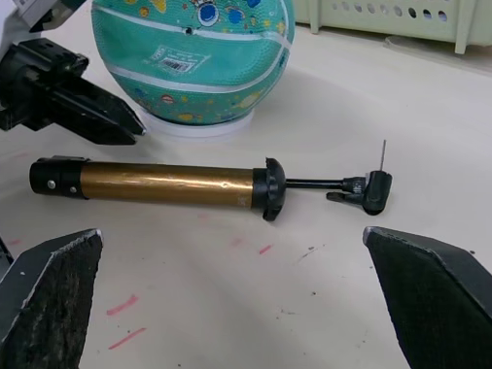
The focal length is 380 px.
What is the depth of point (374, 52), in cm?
49.0
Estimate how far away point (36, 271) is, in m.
0.069
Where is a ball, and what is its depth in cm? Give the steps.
Pixel: (195, 53)
Edges: (101, 55), (288, 55)
Span in the image = 288 - 101 = 187 px
True span ≈ 16.1 cm
Depth = focal length * true span / span in the image = 380 * 16.1 / 187 = 32.7 cm
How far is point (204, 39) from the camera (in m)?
0.296
